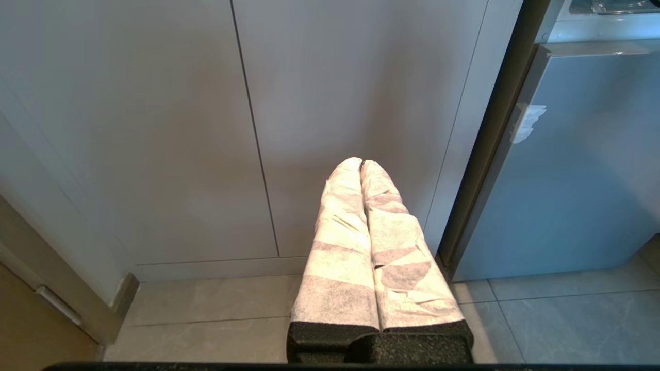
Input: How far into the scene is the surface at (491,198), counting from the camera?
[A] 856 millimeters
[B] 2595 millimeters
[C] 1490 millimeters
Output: [A] 856 millimeters
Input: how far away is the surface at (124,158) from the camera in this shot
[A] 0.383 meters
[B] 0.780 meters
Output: [B] 0.780 meters
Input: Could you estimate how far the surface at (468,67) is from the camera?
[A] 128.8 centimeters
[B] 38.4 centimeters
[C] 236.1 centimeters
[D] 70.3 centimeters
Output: [D] 70.3 centimeters
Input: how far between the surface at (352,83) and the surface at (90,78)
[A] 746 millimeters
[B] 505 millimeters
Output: [B] 505 millimeters
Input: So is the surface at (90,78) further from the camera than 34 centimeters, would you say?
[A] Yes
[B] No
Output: [A] Yes
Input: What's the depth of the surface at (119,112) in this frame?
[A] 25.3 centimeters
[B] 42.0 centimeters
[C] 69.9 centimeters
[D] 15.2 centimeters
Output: [C] 69.9 centimeters
